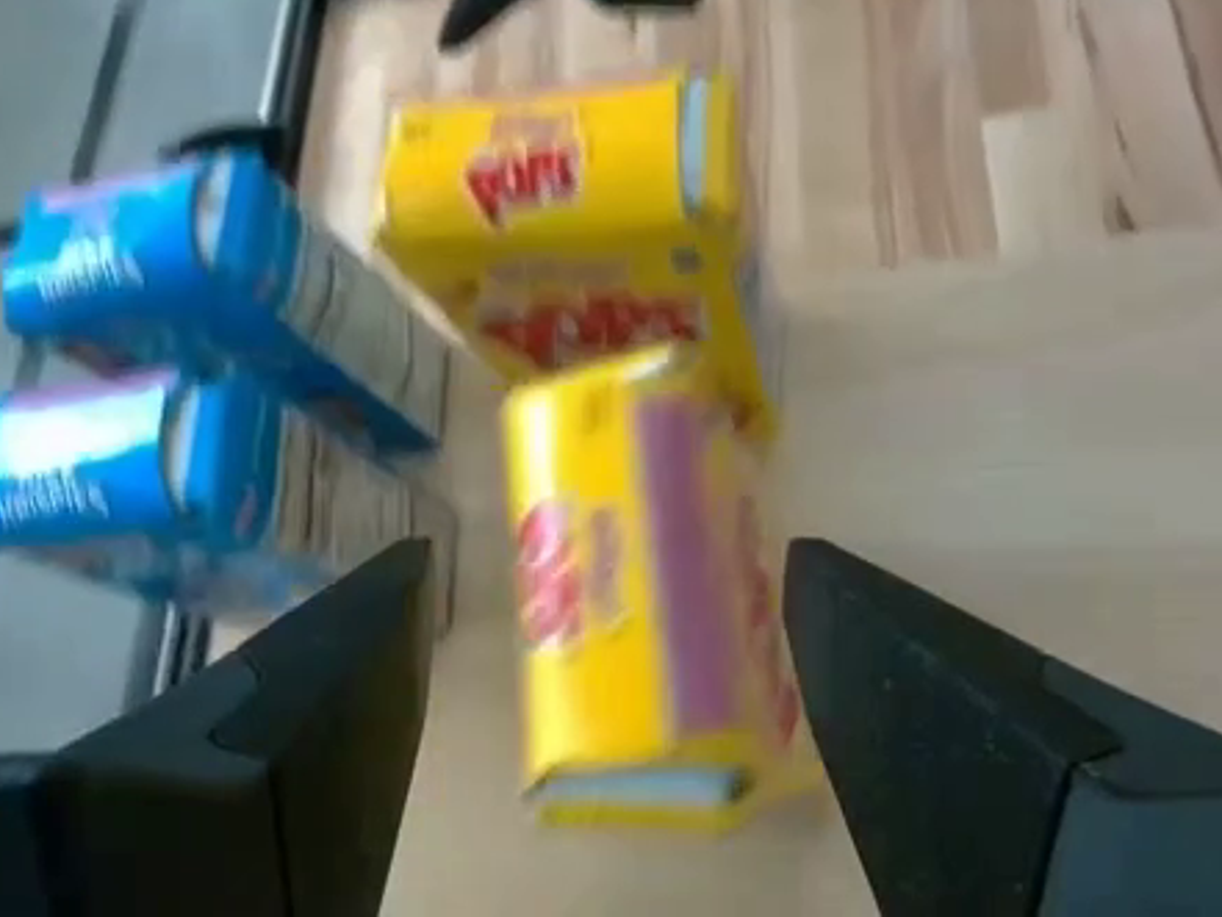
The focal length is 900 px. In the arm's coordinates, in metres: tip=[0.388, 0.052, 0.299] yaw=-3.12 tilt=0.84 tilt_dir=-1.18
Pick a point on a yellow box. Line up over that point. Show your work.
Yellow box: pixel (633, 602)
Going straight down, the gripper lands at: (722, 658)
Gap right in the picture ≈ -0.015 m
Gap up in the picture ≈ 0.010 m
Picture right, in the arm's axes = (cos(yaw), sin(yaw)) = (cos(-3.12), sin(-3.12)) = (-1.000, -0.022)
Picture up, in the arm's axes = (-sin(yaw), cos(yaw)) = (0.022, -1.000)
Move = gap right × picture right + gap up × picture up = -0.015 × (-1.000, -0.022) + 0.010 × (0.022, -1.000) = (0.015, -0.010) m
Target = tip + move = (0.388, 0.052) + (0.015, -0.010) = (0.403, 0.042) m
Distance to move = √(0.015² + (-0.010)²) = 0.018 m
Lined up before the move (within 0.02 m)? 0.018 < 0.02, so yes
